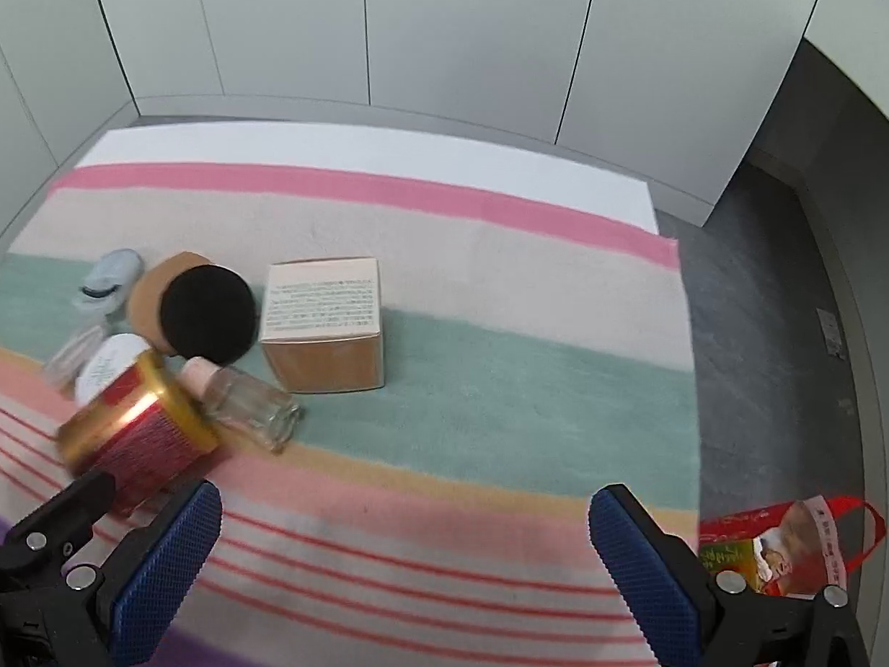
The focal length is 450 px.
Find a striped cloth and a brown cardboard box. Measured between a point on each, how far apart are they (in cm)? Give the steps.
Striped cloth: at (401, 642), depth ≈ 16.4 cm
Brown cardboard box: at (321, 334), depth ≈ 18.0 cm
Difference in the image plane ≈ 13.8 cm
Depth difference = 18.0 - 16.4 = 1.6 cm
Straight-line distance = √(difference in the image plane² + depth difference²) = √(13.8² + 1.6²) = 13.9 cm
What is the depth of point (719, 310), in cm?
81.2
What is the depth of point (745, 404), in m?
0.704
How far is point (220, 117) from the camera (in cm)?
115.4
